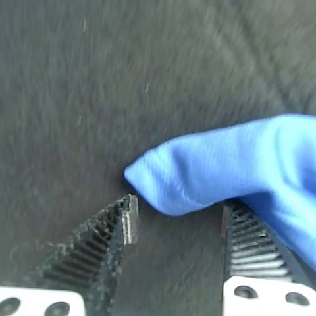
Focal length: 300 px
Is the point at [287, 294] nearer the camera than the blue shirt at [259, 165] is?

yes

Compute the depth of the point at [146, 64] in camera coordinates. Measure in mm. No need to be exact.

152 mm

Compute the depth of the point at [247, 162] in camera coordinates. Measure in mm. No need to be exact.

125 mm

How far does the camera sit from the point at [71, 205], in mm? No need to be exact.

164 mm

